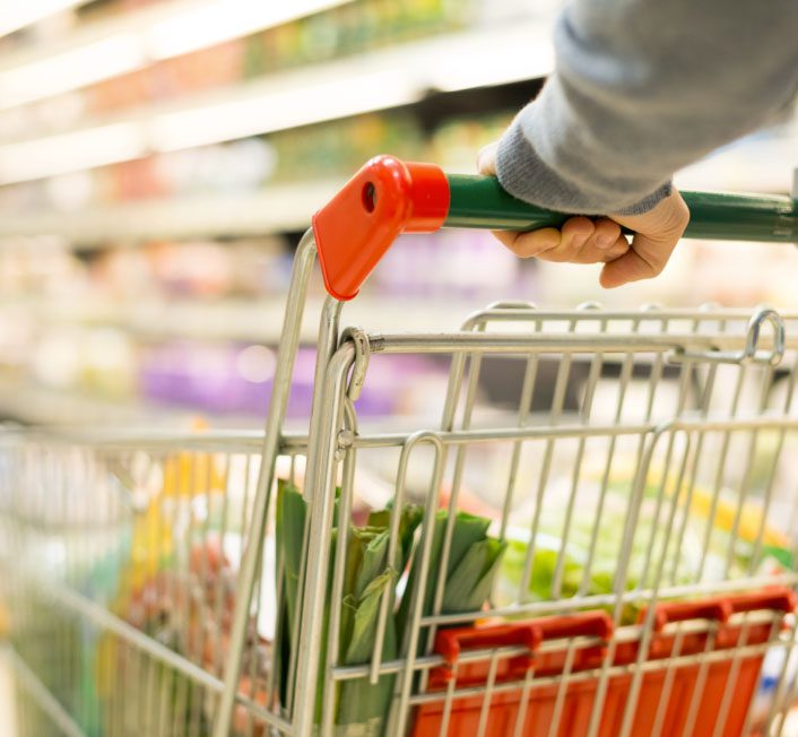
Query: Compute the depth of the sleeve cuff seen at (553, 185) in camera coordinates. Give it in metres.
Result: 0.716 m
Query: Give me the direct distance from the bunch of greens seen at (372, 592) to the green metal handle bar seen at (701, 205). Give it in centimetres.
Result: 30.8 cm
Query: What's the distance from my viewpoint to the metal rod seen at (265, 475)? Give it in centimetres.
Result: 82.8 cm
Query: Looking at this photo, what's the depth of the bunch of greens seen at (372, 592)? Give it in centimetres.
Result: 78.1 cm
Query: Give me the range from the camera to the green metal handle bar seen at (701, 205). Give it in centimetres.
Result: 80.7 cm
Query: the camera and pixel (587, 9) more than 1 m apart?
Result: no
